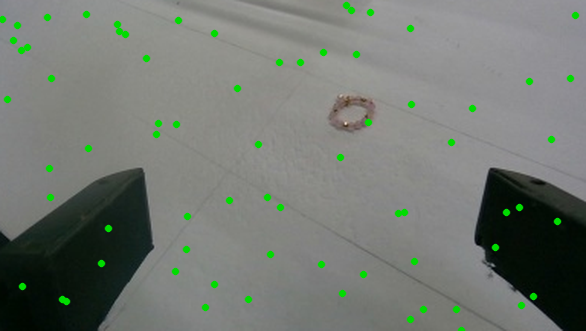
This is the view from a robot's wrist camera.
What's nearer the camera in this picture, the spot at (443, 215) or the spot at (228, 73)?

The spot at (443, 215)

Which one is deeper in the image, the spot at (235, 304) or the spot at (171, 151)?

The spot at (171, 151)

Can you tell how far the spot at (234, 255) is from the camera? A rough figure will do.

Approx. 0.18 meters

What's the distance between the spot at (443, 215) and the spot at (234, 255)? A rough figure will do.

Approx. 0.11 meters

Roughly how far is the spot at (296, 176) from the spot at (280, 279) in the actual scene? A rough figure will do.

Approx. 0.06 meters

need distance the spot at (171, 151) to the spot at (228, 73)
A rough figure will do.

Approx. 0.07 meters

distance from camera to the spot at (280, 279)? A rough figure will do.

Approx. 0.17 meters

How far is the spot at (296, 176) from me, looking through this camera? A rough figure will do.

Approx. 0.20 meters

